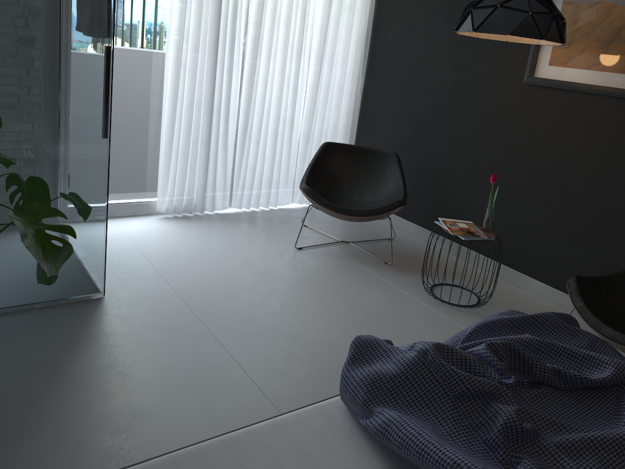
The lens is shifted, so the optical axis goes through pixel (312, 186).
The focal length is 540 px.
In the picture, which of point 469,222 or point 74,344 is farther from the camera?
point 469,222

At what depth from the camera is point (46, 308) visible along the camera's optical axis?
262 centimetres

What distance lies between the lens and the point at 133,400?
6.77ft

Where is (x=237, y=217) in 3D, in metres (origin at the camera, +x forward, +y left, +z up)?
(4.33, 0.61, -0.25)

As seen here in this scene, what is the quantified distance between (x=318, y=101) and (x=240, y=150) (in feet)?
2.71

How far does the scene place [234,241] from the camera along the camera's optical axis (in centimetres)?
381

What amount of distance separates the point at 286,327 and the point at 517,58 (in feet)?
7.66

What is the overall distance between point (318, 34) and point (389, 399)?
358 cm

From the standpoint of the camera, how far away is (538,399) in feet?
4.86

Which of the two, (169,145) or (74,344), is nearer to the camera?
(74,344)

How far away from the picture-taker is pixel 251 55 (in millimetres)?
4151

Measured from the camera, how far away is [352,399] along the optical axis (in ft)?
4.60

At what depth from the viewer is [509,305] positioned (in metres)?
3.35

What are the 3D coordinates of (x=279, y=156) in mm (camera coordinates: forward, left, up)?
(4559, 276, 251)

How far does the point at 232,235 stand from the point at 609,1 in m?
2.81

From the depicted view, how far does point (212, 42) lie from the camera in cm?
396

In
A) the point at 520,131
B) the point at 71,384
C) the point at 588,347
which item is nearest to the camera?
the point at 588,347

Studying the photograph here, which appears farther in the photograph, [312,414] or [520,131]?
[520,131]

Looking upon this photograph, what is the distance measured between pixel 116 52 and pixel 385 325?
2543mm

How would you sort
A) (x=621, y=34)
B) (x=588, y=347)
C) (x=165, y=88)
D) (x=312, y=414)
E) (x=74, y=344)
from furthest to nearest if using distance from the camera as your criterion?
(x=165, y=88)
(x=621, y=34)
(x=74, y=344)
(x=588, y=347)
(x=312, y=414)

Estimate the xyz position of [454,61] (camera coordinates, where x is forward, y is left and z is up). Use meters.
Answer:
(4.03, -1.06, 0.93)

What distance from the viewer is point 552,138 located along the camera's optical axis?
342 cm

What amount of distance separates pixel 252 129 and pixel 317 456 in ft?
10.9
